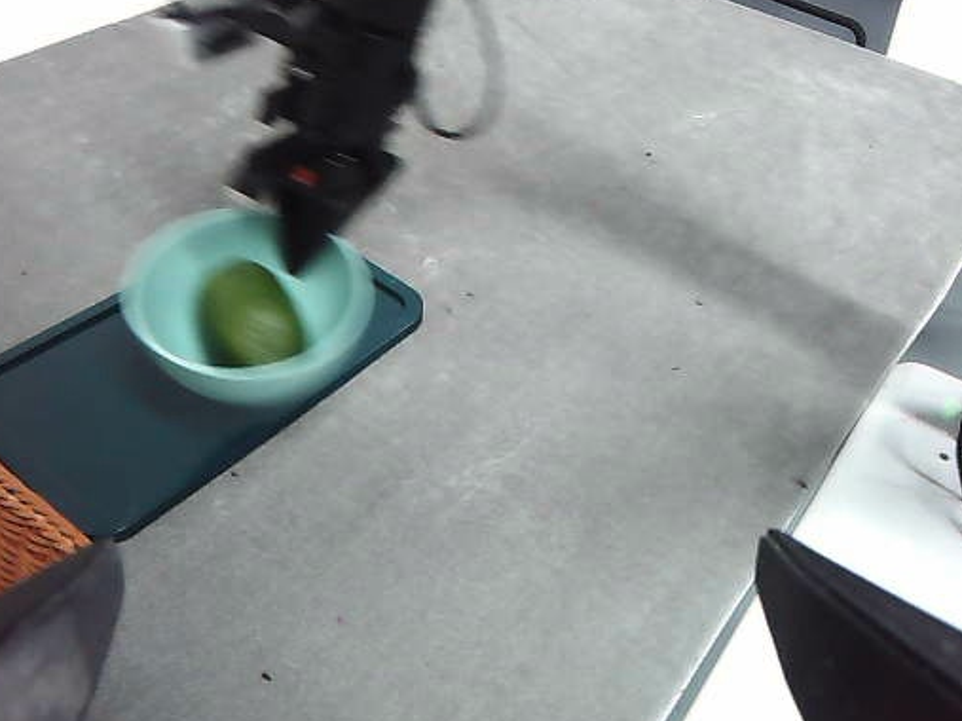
With 20 centimetres more along my pointing direction, would I still be short of the avocado at <253, 315>? (yes/no)
=> yes
After going 80 centimetres forward, am I still short of the tray at <109, 429>? (yes/no)
=> no
Along the approach axis, how far is the bowl at <319, 338> ahead of the jaws? Roughly is fine. Spell it out.
=> forty centimetres
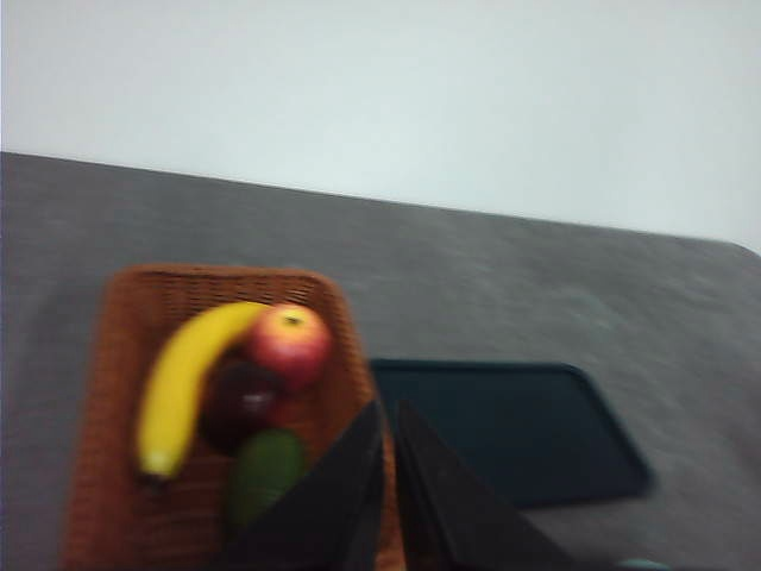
With 11 centimetres more along my pointing direction, would I still be short of the dark green avocado at <264, 476>? (yes/no)
=> yes
After going 30 centimetres forward, am I still short of the brown wicker basket at <113, 356>? (yes/no)
=> no
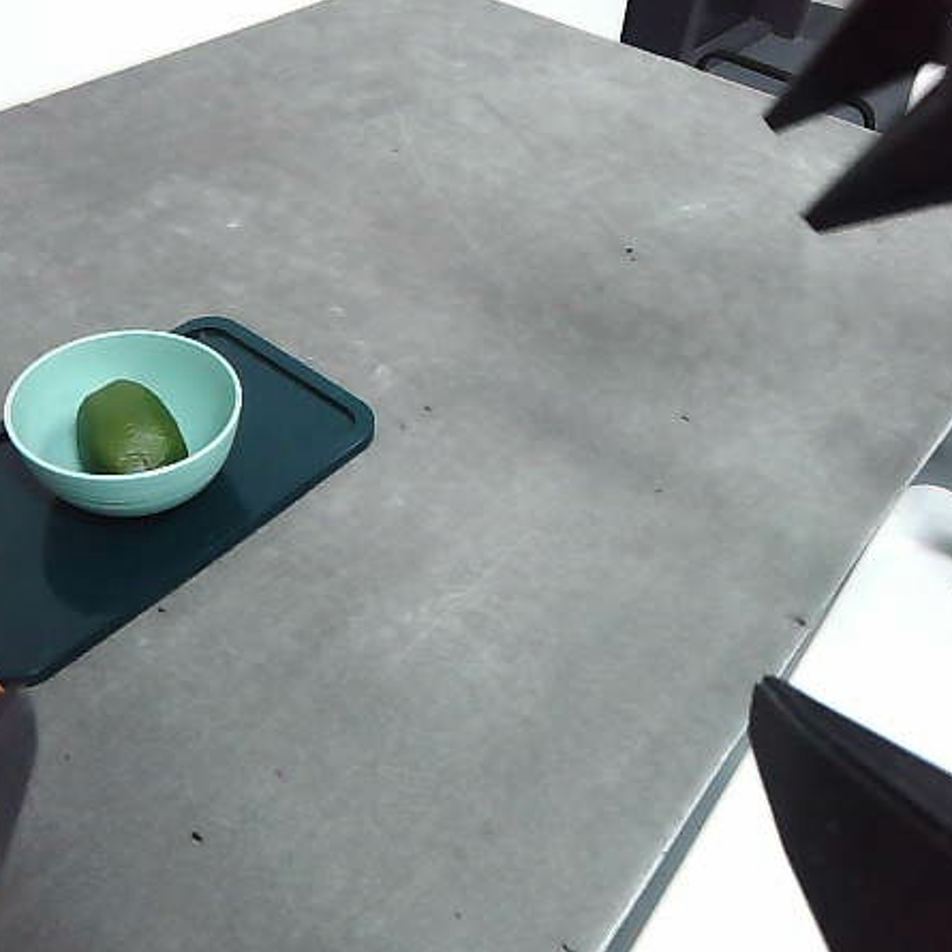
With 60 centimetres more along my pointing direction, would I still be short of the dark green avocado at <129, 424>? (yes/no)
=> no
